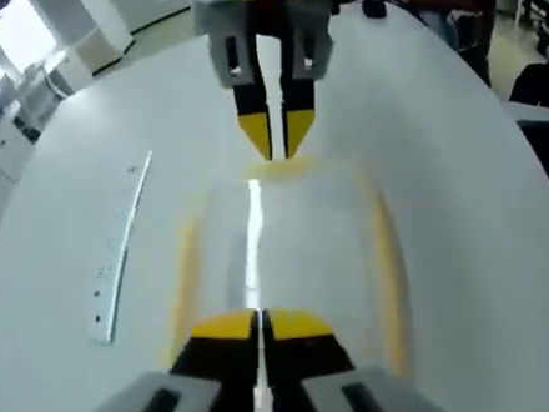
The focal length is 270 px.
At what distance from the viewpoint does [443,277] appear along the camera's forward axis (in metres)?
0.20

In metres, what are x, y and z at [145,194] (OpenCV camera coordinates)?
(-0.180, -0.015, 0.337)

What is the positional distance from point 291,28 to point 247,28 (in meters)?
0.03

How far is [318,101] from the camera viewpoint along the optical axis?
351 mm

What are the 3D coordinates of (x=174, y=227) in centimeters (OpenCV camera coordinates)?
(-11.9, 2.7, 29.8)

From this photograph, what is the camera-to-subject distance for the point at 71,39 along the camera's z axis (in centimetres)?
252.3

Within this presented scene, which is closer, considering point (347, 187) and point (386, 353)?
point (386, 353)

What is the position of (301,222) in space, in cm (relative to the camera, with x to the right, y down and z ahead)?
(2.7, 1.7, 26.6)

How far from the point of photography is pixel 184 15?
329.3 centimetres

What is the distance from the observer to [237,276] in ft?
0.83

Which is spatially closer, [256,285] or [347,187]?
[256,285]

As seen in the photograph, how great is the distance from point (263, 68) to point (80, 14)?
4125mm

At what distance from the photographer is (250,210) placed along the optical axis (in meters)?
0.29

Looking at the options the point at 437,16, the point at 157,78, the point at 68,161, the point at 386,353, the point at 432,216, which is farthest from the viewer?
the point at 437,16

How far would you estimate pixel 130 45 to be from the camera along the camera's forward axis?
10.594ft

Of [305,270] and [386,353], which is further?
[305,270]

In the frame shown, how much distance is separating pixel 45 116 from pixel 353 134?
2.58 meters

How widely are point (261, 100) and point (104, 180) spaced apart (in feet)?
1.15

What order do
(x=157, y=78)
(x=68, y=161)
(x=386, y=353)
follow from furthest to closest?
(x=157, y=78) > (x=68, y=161) > (x=386, y=353)

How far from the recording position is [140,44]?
307.0 centimetres

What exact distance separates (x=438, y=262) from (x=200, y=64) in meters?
0.57

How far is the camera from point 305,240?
10.07 inches

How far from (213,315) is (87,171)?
38.4 cm
